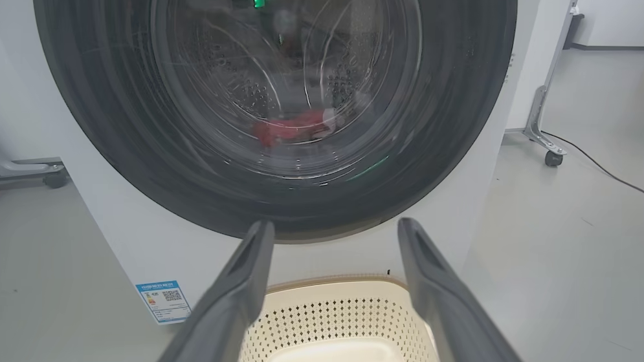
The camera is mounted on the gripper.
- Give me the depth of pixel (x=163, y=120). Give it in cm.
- Approximately 34.6 centimetres.
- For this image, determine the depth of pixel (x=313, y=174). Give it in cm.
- Approximately 39.3 centimetres.
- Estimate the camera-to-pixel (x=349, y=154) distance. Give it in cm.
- Approximately 39.0 centimetres.
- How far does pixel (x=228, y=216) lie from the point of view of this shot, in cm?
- Approximately 39.7 centimetres.
